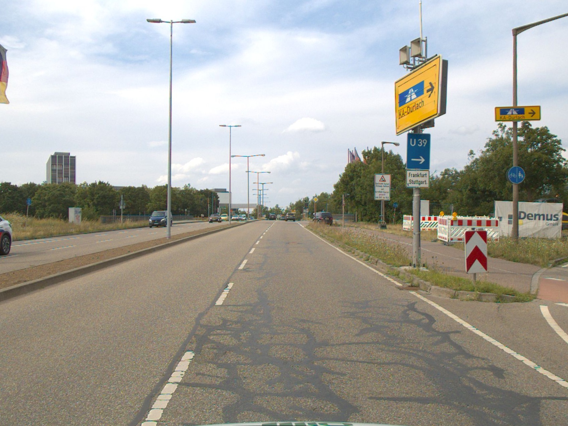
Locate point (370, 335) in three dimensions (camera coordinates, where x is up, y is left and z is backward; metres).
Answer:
(-1.44, -1.06, -7.11)

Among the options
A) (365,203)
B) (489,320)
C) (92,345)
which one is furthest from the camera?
(365,203)

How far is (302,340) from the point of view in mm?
6825

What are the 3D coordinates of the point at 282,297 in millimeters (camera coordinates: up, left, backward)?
(-1423, 23, -10128)

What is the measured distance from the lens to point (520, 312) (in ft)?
29.4

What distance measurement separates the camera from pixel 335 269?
1508cm

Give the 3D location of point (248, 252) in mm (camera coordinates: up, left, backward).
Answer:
(-1378, 1302, -20971)

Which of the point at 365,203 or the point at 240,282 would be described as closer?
the point at 240,282

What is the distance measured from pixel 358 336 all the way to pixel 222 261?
34.2ft

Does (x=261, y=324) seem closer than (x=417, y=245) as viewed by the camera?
Yes

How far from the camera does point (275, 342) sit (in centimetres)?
676

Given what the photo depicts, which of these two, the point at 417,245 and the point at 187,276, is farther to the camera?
the point at 417,245

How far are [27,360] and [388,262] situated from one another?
458 inches

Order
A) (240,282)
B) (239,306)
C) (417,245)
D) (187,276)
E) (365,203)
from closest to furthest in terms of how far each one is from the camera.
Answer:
(239,306), (240,282), (187,276), (417,245), (365,203)

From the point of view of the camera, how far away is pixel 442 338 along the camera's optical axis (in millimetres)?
7159

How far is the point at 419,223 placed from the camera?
38.2 meters

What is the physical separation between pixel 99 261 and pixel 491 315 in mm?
10243

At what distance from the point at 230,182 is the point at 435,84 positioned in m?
48.6

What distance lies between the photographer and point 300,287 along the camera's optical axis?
37.4 feet

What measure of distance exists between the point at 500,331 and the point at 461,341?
103cm

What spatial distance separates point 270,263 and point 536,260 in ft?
29.1

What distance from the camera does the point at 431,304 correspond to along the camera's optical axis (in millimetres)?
9560

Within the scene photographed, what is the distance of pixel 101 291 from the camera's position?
10.6 metres
